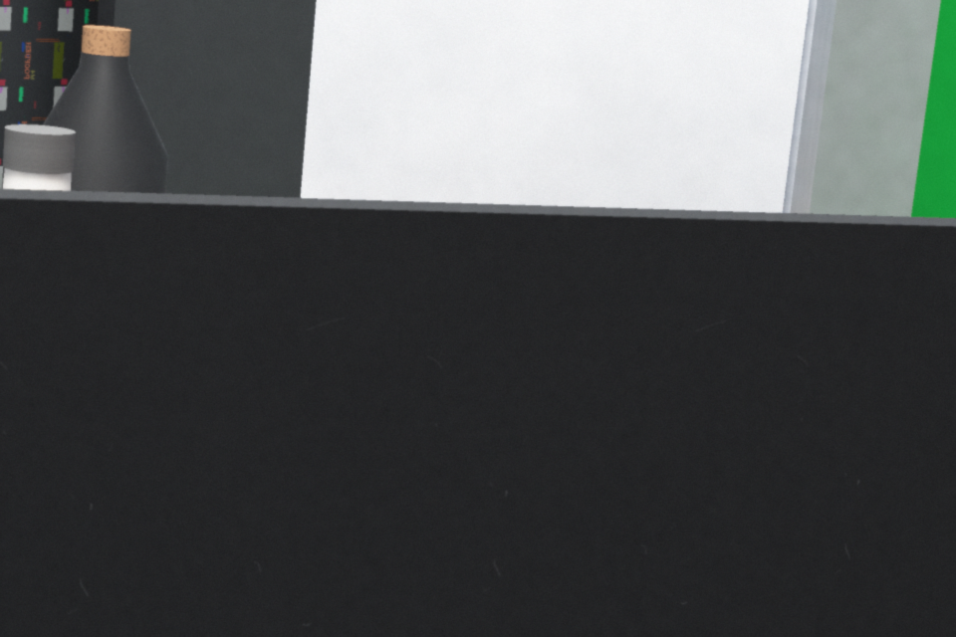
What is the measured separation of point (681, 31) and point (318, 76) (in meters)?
0.180

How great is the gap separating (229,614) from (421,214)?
15.4 centimetres

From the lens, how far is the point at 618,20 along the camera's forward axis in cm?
101.3

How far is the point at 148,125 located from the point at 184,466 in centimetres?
65.9

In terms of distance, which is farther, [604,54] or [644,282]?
[604,54]

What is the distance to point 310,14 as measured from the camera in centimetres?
455.6

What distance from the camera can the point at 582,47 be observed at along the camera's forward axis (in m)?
1.018

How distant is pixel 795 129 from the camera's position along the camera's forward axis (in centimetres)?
101.0

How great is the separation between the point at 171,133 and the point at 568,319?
380.1cm

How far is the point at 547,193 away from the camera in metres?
1.034

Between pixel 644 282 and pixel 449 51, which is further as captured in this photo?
pixel 449 51

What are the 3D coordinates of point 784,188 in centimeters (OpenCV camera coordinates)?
(14.5, -6.2, 101.1)

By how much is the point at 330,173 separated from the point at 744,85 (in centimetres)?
20.8

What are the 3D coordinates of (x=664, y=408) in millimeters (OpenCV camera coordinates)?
(70, 34, 795)

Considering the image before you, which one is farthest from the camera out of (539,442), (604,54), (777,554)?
(604,54)

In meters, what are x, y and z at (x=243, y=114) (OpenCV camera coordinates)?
(-0.500, -0.434, 4.545)

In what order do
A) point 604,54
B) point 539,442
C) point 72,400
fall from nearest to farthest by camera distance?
point 72,400
point 539,442
point 604,54

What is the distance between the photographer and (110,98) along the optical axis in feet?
4.369

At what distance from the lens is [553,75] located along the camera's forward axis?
3.358 ft

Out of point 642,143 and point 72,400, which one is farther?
point 642,143

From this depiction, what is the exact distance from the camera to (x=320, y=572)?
75.1 cm

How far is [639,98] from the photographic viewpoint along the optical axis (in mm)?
1017

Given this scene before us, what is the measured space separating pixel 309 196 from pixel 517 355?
1.043 ft
